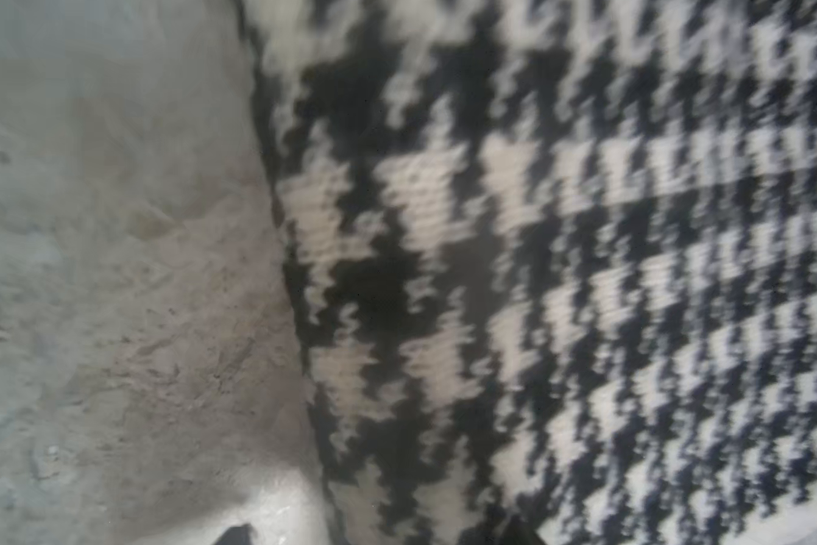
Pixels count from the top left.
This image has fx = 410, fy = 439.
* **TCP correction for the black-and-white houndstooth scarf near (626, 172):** right by 5.7 cm, then up by 7.0 cm
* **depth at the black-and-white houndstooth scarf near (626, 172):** 9.6 cm
